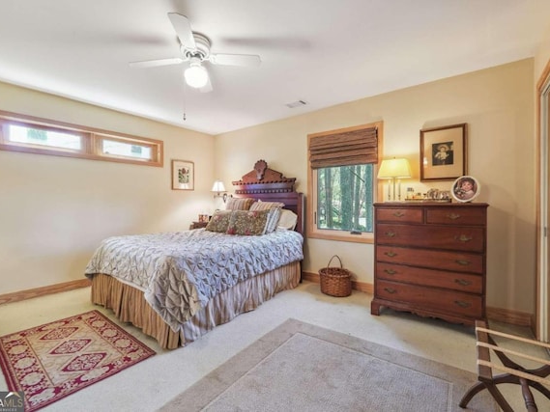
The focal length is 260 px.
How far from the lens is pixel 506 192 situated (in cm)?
261

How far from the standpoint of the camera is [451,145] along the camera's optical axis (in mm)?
2850

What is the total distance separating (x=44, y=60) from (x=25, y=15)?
0.72 metres

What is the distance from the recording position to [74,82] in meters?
2.97

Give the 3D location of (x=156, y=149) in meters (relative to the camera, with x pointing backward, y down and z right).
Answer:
(-4.41, -0.98, -2.03)

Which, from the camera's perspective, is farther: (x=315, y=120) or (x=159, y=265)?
(x=315, y=120)

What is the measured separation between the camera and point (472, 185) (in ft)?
8.35

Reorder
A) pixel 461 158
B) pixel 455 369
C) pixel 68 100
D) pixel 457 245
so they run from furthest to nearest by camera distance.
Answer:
pixel 68 100 → pixel 461 158 → pixel 457 245 → pixel 455 369

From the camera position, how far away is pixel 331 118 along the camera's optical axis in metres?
3.77

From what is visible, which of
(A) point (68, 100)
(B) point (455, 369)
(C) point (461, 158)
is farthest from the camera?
(A) point (68, 100)

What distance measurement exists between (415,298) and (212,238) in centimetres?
225

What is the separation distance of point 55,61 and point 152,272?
2.31m

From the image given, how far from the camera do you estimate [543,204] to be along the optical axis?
219 cm

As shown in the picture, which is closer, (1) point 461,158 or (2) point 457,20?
(2) point 457,20

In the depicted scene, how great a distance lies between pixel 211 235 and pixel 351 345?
2.04 m

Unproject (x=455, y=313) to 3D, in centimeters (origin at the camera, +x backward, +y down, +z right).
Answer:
(-235, 96, 162)

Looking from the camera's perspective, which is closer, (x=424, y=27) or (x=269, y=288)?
(x=424, y=27)

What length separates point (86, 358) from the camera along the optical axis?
1.96 metres

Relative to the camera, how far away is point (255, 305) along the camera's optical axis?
2.94 m

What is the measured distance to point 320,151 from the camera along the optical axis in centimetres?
383

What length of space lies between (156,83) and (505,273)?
4.25 meters

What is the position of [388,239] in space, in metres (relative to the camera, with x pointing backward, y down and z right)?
(-2.69, 0.35, 1.17)

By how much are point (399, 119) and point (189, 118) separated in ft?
10.3
